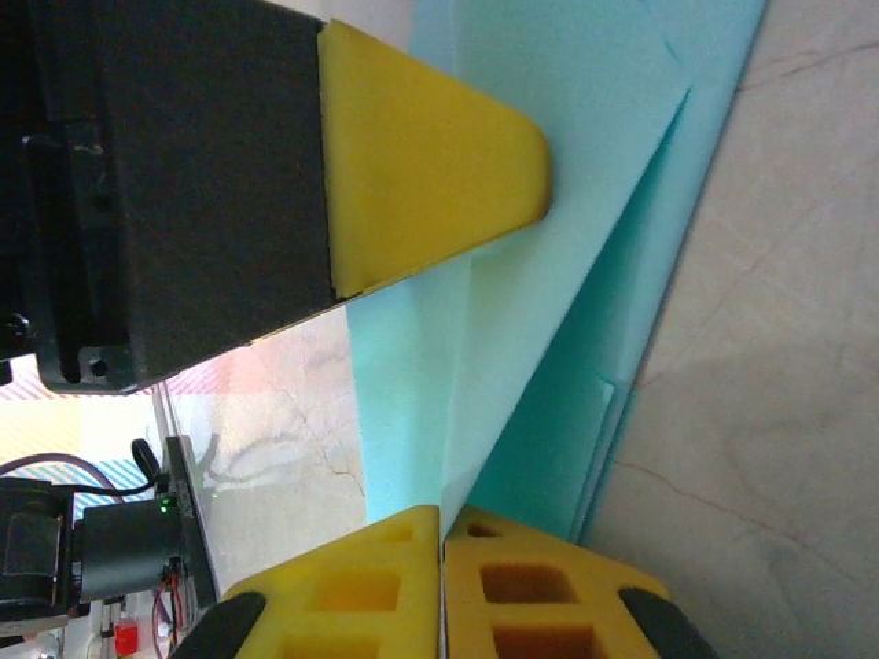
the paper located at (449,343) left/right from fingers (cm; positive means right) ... 0.2
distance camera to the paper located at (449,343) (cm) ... 11.5
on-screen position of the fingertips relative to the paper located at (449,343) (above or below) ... below
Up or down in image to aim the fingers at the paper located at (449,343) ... up
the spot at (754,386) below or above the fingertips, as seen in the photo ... above
